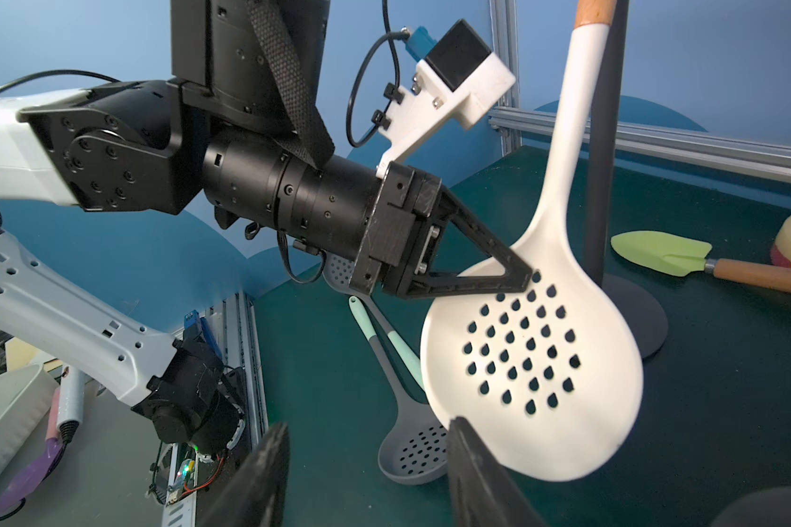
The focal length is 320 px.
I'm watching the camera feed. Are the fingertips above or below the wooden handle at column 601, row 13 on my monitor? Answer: below
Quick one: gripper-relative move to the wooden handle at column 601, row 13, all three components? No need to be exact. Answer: right 5 inches, up 5 inches, forward 6 inches
